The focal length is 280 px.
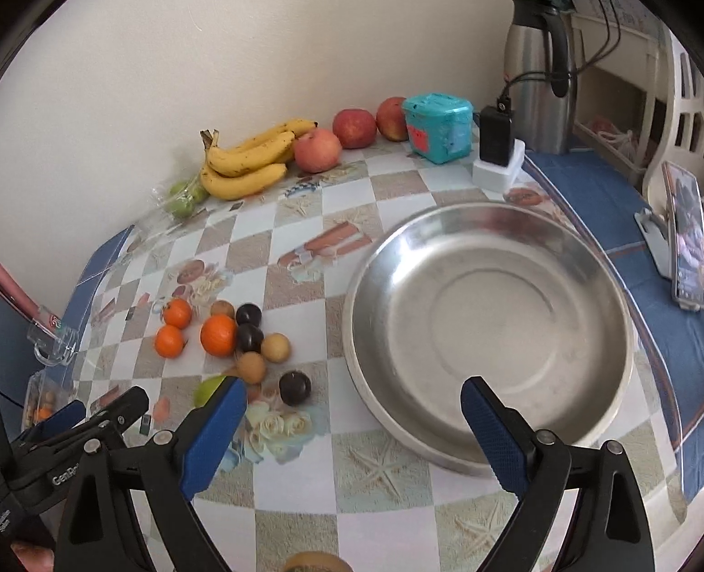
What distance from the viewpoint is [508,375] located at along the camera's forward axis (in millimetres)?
179

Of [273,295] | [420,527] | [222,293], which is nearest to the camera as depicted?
[420,527]

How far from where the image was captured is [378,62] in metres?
0.390

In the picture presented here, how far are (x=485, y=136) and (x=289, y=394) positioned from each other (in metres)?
0.335

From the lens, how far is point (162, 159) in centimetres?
48.0

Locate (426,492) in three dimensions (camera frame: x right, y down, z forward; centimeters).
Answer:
(5.0, 13.7, 14.5)

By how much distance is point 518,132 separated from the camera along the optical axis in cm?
35.1

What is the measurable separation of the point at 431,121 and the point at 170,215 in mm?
537

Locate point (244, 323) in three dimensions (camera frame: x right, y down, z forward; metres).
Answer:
(-0.097, 0.033, 0.238)

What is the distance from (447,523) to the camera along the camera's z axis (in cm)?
12.7

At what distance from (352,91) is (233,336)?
468mm

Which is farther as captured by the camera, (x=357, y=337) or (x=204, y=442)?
(x=357, y=337)

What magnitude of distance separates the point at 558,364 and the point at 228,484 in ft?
0.937

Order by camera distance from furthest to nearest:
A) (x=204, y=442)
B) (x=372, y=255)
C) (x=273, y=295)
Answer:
(x=273, y=295) → (x=372, y=255) → (x=204, y=442)

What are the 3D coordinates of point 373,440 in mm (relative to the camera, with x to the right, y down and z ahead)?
(16, 110, 178)

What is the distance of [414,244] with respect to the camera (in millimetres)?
255

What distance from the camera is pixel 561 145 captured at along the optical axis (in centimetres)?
32.4

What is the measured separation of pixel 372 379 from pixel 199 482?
5.29 inches

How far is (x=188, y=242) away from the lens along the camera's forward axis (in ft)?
1.295

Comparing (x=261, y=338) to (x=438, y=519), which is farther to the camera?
(x=261, y=338)

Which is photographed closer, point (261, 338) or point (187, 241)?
point (261, 338)

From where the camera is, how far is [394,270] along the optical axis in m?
0.249

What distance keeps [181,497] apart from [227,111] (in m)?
0.595
